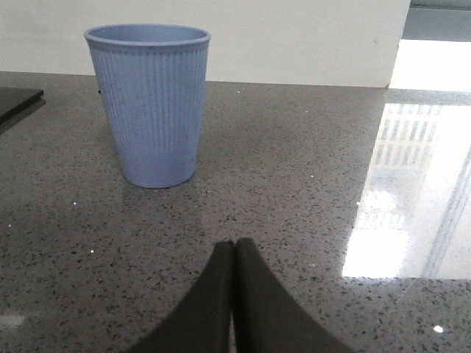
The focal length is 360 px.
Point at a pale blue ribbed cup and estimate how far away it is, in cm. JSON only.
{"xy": [149, 66], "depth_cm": 21.2}
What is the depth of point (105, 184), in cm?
27.2
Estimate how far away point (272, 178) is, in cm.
29.2
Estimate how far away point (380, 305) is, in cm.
18.4
